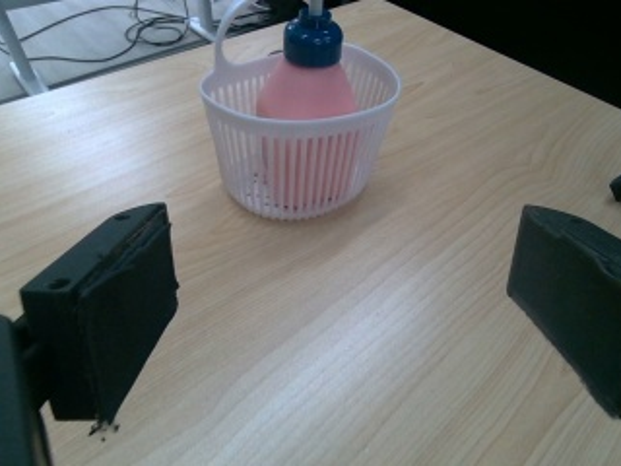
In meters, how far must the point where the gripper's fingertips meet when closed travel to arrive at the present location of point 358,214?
0.238

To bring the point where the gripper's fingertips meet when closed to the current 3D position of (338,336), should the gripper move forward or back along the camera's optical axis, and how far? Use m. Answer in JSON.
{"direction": "forward", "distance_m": 0.163}

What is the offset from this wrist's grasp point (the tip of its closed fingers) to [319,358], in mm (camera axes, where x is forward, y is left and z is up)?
(153, 1, -82)

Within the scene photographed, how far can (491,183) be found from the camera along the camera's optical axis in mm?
380

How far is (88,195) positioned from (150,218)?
0.287m

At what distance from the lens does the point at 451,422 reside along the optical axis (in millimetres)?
239

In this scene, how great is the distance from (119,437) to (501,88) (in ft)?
1.673

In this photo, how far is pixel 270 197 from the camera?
0.307 meters

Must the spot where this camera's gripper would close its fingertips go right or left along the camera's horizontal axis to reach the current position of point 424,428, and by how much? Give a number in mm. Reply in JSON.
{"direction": "right", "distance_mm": 58}

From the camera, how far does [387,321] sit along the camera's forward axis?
280mm

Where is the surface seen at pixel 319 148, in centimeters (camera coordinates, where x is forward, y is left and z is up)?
(27.7, -0.6, 5.5)

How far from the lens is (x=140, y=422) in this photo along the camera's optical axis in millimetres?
230

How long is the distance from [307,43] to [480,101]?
0.292 metres

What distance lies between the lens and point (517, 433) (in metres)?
0.237

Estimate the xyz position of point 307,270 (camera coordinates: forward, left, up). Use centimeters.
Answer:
(30.3, 0.2, -2.7)

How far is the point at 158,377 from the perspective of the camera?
0.807ft

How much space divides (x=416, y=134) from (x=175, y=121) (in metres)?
0.239

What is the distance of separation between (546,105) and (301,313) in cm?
39.1

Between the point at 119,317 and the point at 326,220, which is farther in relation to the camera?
the point at 326,220

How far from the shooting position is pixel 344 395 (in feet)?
0.808

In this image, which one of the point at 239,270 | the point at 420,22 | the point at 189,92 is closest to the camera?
the point at 239,270

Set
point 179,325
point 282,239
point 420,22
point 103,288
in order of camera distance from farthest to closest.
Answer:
point 420,22 > point 282,239 > point 179,325 > point 103,288

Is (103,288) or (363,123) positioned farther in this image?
(363,123)

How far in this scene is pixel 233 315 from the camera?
10.88 inches

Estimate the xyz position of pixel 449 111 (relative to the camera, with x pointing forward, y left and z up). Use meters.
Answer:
(0.454, -0.150, 0.132)

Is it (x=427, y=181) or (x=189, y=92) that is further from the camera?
(x=189, y=92)

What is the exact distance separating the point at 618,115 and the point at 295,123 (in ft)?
1.391
